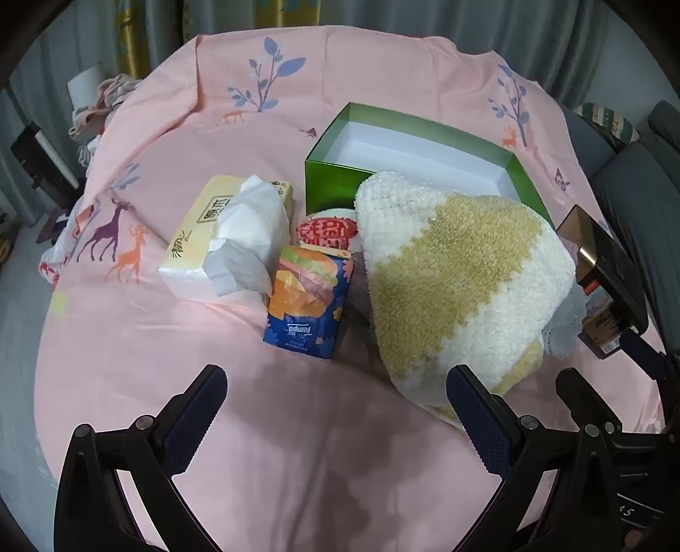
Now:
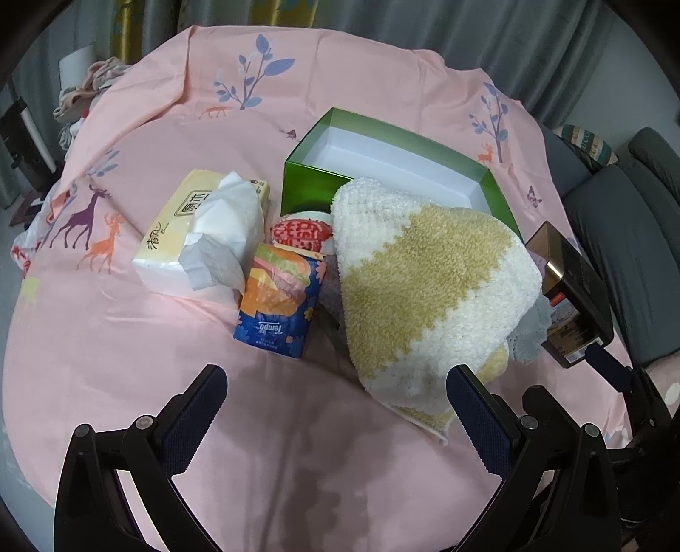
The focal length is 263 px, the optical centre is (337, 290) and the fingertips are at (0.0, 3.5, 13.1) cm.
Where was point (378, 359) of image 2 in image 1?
[409, 358]
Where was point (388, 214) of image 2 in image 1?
[413, 207]
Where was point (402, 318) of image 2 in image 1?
[432, 315]
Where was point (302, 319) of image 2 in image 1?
[331, 319]
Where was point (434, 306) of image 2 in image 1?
[466, 301]
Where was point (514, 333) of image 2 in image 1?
[549, 326]
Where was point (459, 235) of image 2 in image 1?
[487, 224]
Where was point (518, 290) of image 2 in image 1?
[552, 280]
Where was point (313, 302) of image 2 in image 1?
[342, 302]
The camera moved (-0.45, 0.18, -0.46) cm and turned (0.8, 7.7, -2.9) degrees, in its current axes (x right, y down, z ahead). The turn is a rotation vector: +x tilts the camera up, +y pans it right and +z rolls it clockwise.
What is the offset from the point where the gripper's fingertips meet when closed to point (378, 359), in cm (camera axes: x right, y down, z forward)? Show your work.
In image 1: (409, 358)
Lens distortion: small
Corrected for the turn = (409, 358) rotated by (-0.8, -7.7, 2.9) degrees = (369, 363)
Shift in x = 369 - 378 = -9 px, too small to triangulate
Depth ≈ 14.2 cm
Right of the camera = (x - centre x) * depth / focal length = (378 - 337) * 14.2 / 263 = 2.2 cm
Down from the camera = (y - centre y) * depth / focal length = (359 - 290) * 14.2 / 263 = 3.7 cm
Offset = (right, down, depth) - fingertips = (2.2, 3.7, 14.2) - (0.0, 3.5, 13.1) = (2.2, 0.2, 1.1) cm
Between the fingers? maybe
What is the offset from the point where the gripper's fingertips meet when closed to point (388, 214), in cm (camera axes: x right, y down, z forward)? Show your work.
In image 1: (413, 207)
Lens distortion: small
Corrected for the turn = (413, 207) rotated by (-0.8, -7.7, 2.9) degrees = (380, 216)
Shift in x = 380 - 388 = -8 px, too small to triangulate
Depth ≈ 15.5 cm
Right of the camera ≈ 3.1 cm
Down from the camera ≈ -4.7 cm
Offset = (right, down, depth) - fingertips = (3.1, -4.7, 15.5) - (0.0, 3.5, 13.1) = (3.1, -8.2, 2.4) cm
Between the fingers? no
